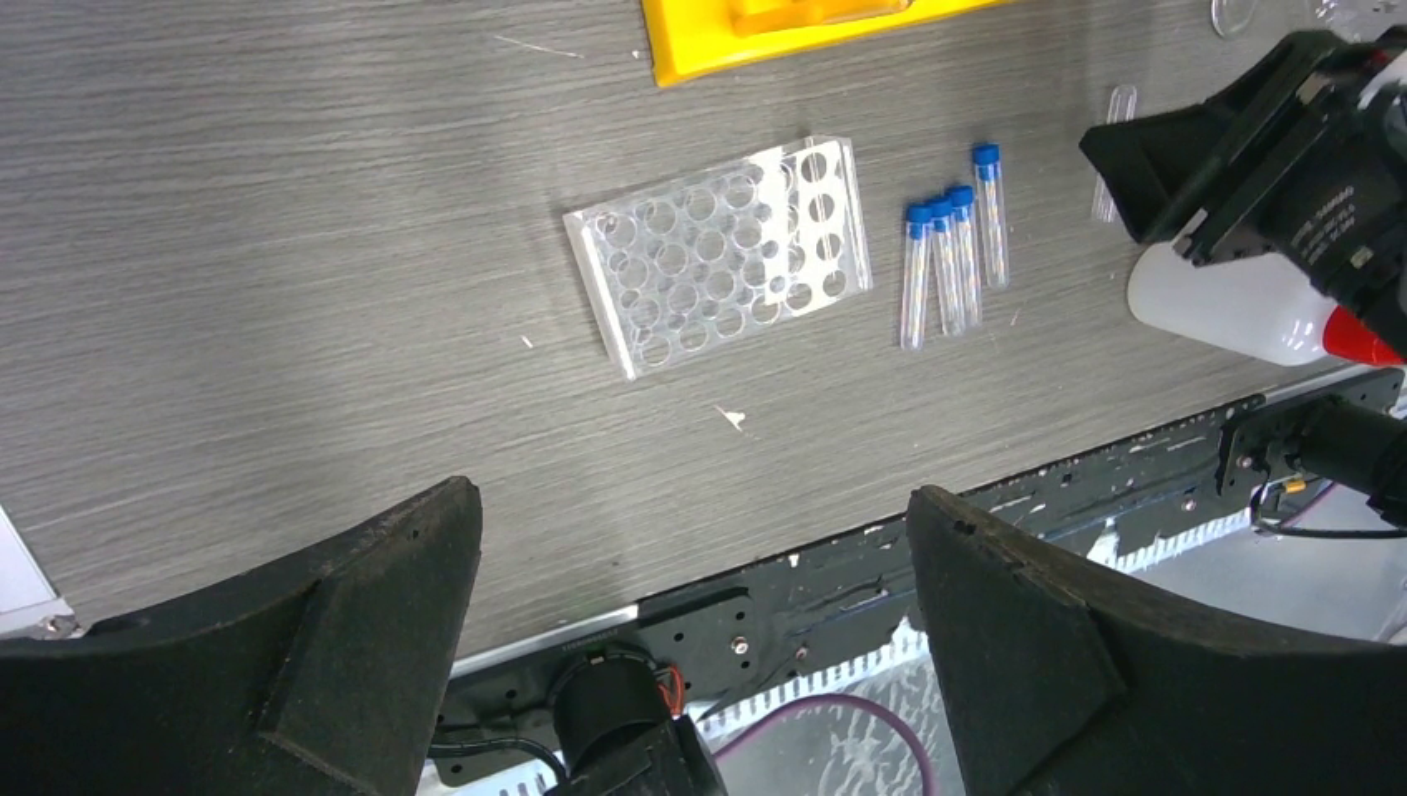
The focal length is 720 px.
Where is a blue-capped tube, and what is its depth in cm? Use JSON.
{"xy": [989, 153], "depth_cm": 38.3}
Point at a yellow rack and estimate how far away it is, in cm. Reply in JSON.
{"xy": [710, 33], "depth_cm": 30.7}
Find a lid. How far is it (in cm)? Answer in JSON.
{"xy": [1356, 352], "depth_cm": 36.6}
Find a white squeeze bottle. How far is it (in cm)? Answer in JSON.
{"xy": [1243, 305], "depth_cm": 40.1}
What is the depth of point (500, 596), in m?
0.389
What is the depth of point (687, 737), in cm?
32.6
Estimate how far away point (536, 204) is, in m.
0.322
